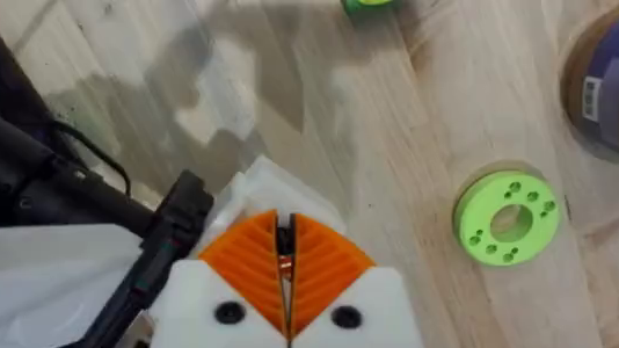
<question>How wide is the green disc at [505, 216], so I know how far to open the claw? (Unit: mm) Digits only.</question>
<answer>86</answer>
<question>Now find how far the green disc at [505, 216] is from the small dark screw at [346, 314]. (Unit: mm) Digits only.</question>
<answer>322</answer>
